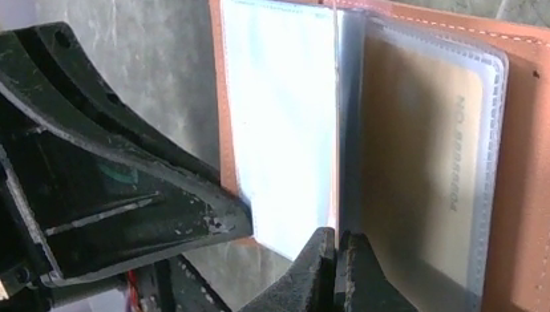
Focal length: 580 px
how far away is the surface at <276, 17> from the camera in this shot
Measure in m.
About 0.179 metres.
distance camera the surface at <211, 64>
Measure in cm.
About 26.7 centimetres.
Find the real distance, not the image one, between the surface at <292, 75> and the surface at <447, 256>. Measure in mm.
About 77 millimetres.
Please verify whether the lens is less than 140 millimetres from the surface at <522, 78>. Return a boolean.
True
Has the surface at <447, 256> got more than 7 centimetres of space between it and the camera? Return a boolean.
True
